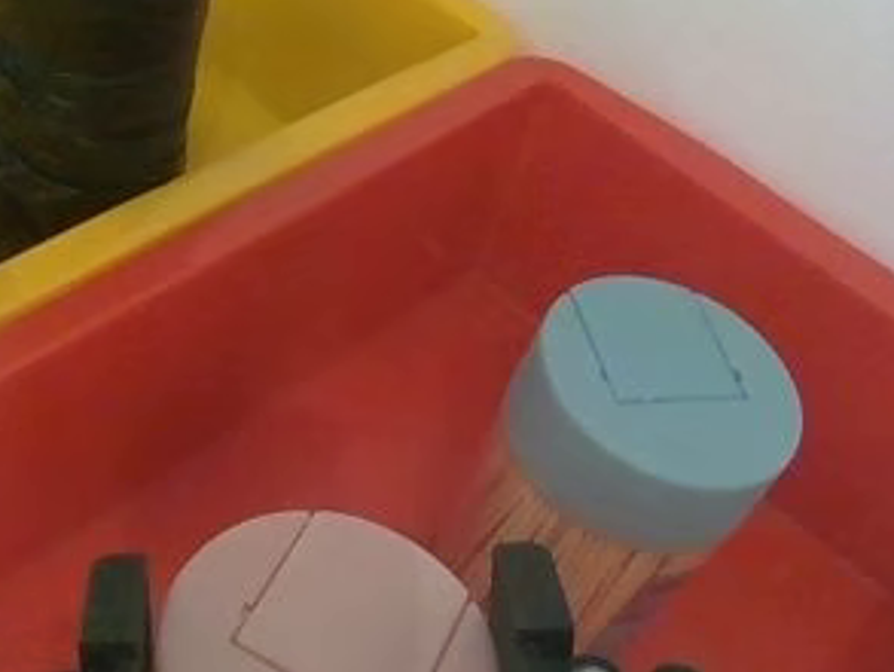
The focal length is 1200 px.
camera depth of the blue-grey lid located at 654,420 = 203 mm
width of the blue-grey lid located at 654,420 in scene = 45 mm
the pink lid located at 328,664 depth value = 155 mm
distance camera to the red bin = 206 mm
